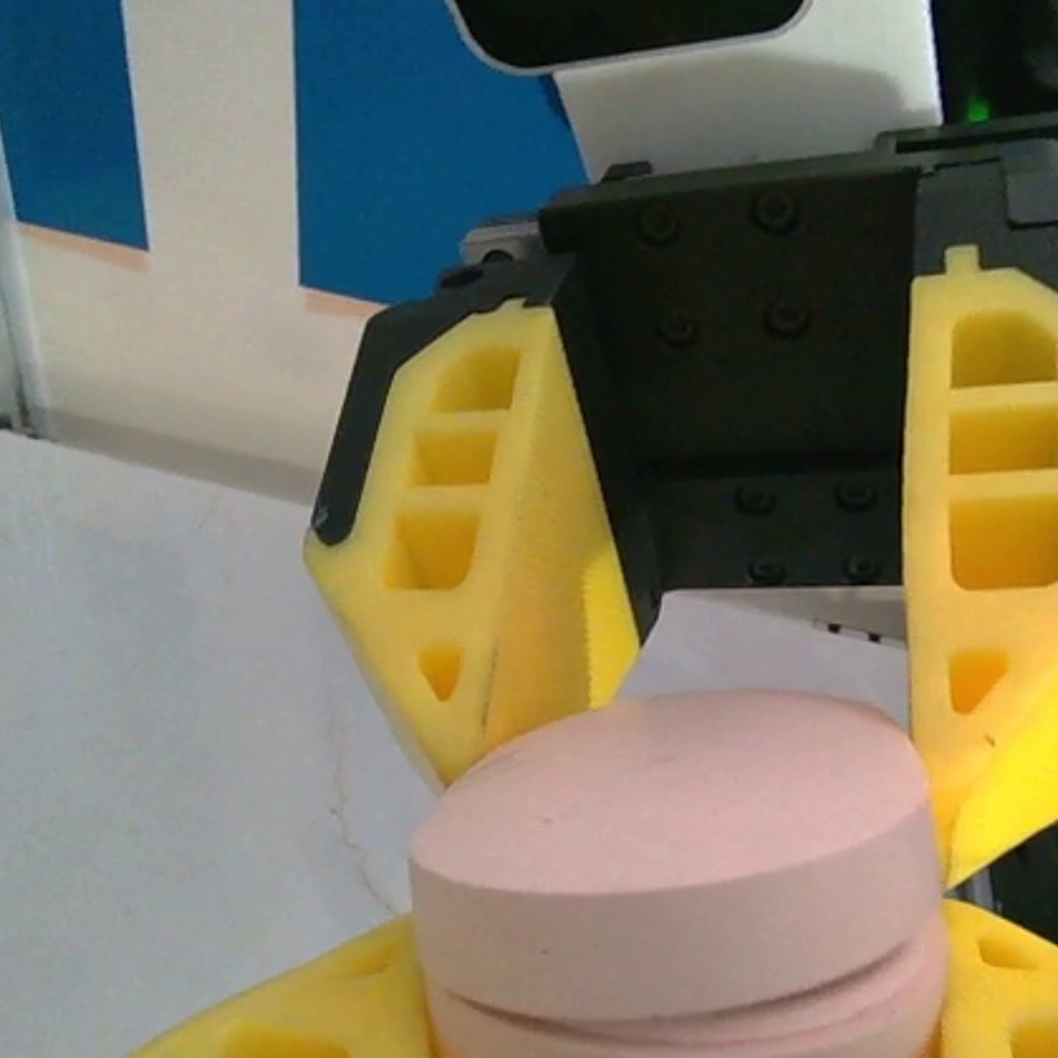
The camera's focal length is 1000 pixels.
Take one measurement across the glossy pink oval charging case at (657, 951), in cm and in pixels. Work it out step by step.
Actual size: about 3.7 cm
Edges: (423, 954), (946, 948)
Size in pixels = sqrt((946 - 423)^2 + (954 - 948)^2) = 523 px
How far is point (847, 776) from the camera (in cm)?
7.5
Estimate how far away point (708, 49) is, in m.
0.116
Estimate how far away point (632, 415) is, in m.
0.153
